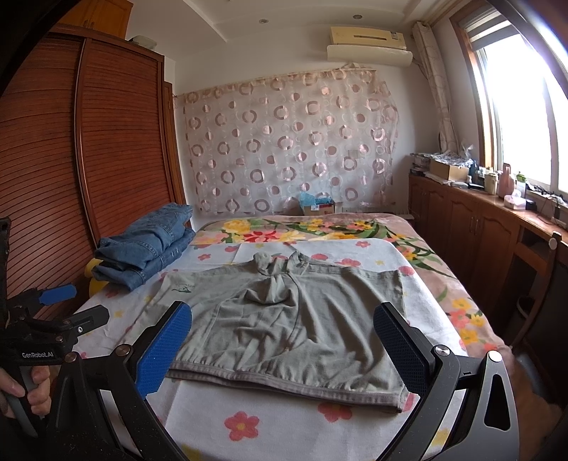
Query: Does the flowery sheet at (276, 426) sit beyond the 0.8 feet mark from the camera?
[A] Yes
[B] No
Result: B
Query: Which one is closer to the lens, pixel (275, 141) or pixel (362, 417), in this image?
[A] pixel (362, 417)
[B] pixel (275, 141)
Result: A
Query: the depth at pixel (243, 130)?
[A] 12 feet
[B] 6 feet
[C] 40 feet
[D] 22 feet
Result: B
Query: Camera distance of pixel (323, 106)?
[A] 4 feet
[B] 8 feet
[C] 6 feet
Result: C
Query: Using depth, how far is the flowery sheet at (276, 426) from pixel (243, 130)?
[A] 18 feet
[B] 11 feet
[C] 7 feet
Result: C
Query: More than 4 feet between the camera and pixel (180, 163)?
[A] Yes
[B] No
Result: A
